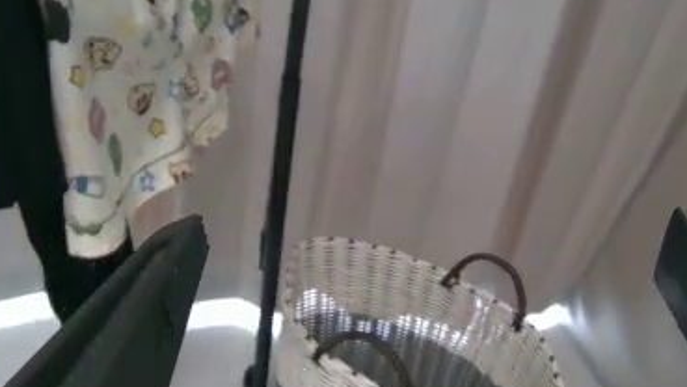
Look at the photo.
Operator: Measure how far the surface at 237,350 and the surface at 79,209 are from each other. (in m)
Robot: 0.73 metres
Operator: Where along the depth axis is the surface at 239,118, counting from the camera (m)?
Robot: 1.17 metres
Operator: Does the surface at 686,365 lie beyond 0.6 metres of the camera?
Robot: yes
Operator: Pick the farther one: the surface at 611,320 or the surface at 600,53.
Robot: the surface at 611,320
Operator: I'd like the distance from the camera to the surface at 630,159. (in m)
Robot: 1.41 metres
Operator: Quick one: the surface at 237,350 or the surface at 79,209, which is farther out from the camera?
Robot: the surface at 237,350
